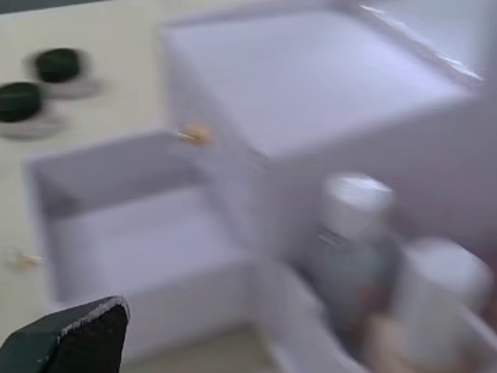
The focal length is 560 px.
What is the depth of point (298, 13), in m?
0.365
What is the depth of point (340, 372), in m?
0.243
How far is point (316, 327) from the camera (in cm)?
25.3
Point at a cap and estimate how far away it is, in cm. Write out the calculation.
Pixel: (357, 202)
Endpoints: (324, 204), (390, 208)
Apparent size = sqrt((390 - 324)^2 + (208 - 204)^2) = 66 px
Real size: about 2.9 cm
Depth = focal length * real size / apparent size = 560 * 2.9 / 66 = 24.6 cm
